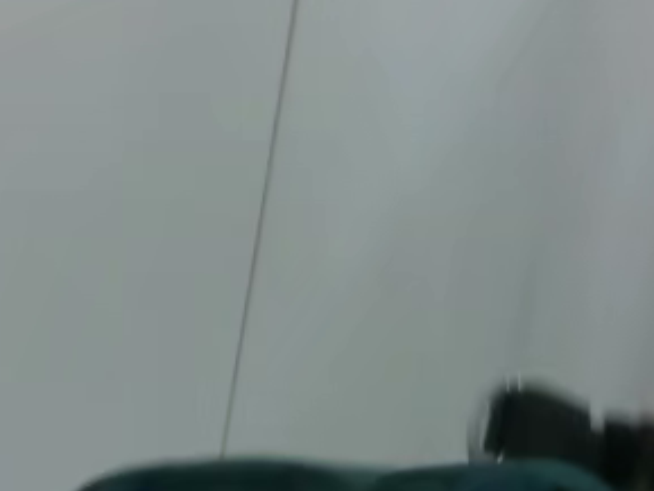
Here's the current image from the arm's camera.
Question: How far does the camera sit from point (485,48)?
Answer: 0.928 metres.

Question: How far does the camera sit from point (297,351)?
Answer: 0.757 metres.

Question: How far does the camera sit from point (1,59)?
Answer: 0.550 metres.

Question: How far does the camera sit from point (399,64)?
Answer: 0.831 metres.

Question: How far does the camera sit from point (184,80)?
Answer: 0.653 metres.

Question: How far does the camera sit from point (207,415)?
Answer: 0.687 metres.

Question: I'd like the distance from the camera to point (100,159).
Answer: 0.605 metres.

